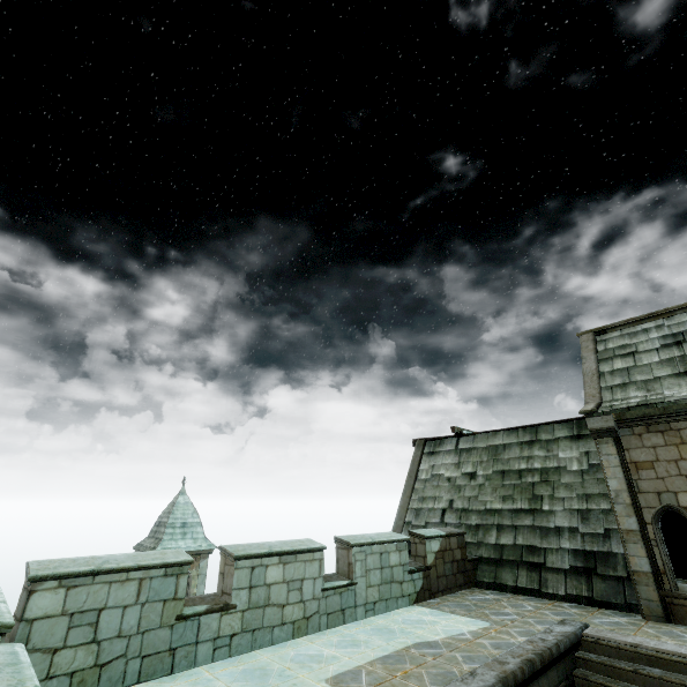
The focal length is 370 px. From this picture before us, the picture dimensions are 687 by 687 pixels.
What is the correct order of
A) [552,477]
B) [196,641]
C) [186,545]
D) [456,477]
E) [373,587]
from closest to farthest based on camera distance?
[196,641]
[373,587]
[552,477]
[456,477]
[186,545]

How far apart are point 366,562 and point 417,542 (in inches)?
107

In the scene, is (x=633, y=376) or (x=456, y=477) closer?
(x=633, y=376)

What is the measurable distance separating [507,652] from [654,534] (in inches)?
211

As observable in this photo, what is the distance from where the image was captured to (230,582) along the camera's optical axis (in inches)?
276

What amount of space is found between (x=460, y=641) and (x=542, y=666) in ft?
5.00

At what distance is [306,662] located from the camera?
6.39 meters

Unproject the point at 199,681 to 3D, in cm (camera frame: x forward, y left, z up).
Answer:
(566, 228, -534)

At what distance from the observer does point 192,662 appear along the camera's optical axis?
20.1ft

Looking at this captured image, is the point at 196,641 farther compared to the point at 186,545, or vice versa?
the point at 186,545

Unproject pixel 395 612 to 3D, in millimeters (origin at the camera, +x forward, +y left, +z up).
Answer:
(9337, -1310, -6894)

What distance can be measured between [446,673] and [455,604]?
468cm

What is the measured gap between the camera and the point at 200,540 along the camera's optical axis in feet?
112

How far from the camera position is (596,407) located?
414 inches

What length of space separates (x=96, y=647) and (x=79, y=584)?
37.1 inches

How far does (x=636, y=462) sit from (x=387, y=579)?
7200 mm

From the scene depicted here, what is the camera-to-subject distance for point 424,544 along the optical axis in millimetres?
11223

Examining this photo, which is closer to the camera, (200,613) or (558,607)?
(200,613)

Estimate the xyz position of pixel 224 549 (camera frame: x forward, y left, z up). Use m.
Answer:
(7.41, 2.44, -4.22)

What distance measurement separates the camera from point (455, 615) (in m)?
9.06

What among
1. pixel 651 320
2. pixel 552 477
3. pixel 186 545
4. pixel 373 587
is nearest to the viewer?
pixel 373 587

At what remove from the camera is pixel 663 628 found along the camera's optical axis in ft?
26.9

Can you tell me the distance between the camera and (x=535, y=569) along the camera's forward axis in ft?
37.4
